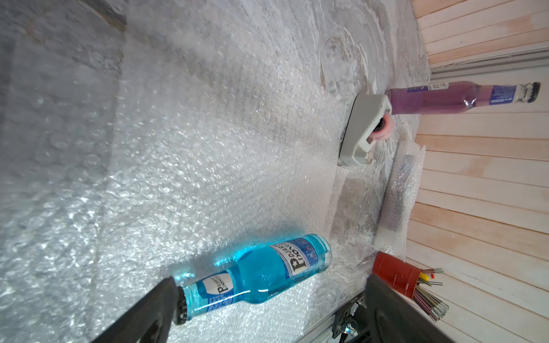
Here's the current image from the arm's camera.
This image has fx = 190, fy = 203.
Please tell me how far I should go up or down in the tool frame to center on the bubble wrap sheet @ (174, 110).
up by 61 millimeters
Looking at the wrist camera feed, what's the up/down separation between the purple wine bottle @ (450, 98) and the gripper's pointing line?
up by 49 millimeters
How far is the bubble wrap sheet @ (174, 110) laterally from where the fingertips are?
left by 79 millimeters
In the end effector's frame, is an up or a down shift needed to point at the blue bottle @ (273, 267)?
down
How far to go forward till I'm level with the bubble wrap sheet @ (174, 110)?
103 millimeters
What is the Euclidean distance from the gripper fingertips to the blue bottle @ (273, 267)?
126 millimeters
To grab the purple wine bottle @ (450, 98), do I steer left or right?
right
